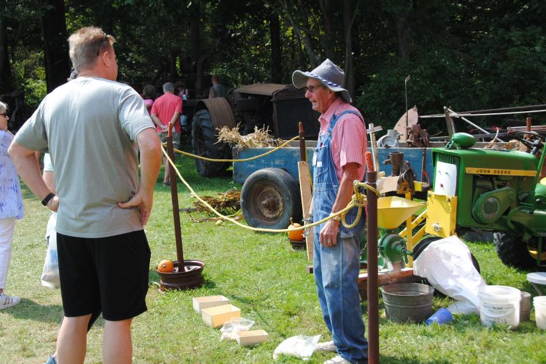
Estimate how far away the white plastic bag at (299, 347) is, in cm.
389.6
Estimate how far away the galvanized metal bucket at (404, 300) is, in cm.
430.9
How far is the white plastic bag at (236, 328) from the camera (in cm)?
435.9
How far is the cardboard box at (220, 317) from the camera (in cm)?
449.6
